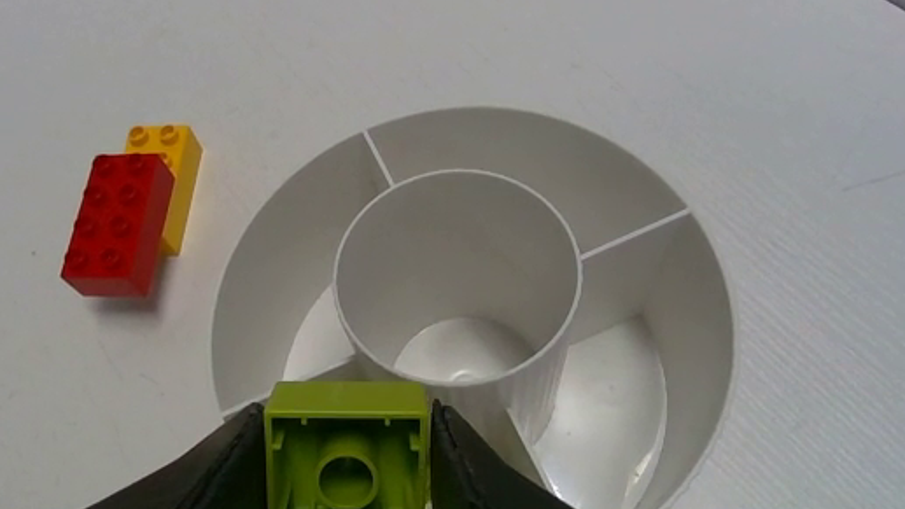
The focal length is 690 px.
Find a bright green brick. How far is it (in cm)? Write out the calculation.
Pixel: (345, 441)
Edge pixels: (266, 469), (427, 469)
Apparent span = 427 - 266 = 161 px
Physical span ≈ 3.2 cm
Distance from the camera = focal length · physical span / apparent span = 690 · 3.2 / 161 = 13.7 cm
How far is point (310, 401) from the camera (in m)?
0.136
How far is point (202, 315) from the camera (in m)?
0.316
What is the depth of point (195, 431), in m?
0.294
